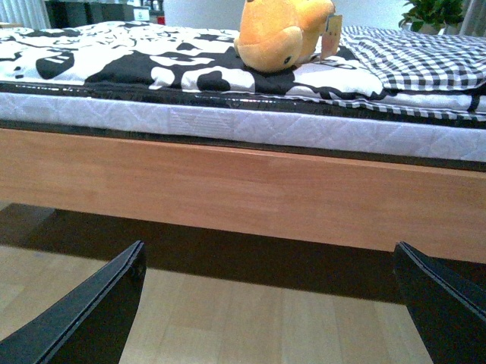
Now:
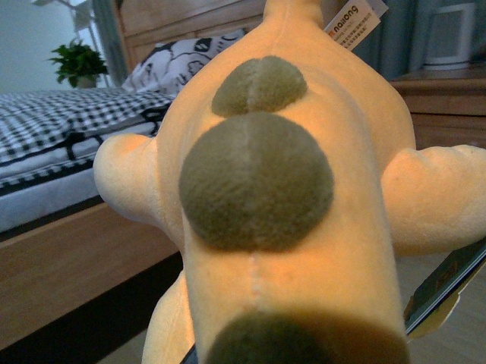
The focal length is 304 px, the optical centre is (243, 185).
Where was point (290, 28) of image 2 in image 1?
out of view
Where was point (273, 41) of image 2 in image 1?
out of view
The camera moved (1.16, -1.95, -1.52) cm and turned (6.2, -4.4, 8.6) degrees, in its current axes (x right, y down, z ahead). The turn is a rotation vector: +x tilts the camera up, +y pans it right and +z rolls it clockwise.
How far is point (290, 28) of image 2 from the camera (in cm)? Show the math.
In image 1: out of view, so can't triangulate
Depth by eye: about 12.8 cm
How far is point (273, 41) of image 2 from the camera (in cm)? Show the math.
In image 1: out of view, so can't triangulate
Depth by eye: about 12.1 cm
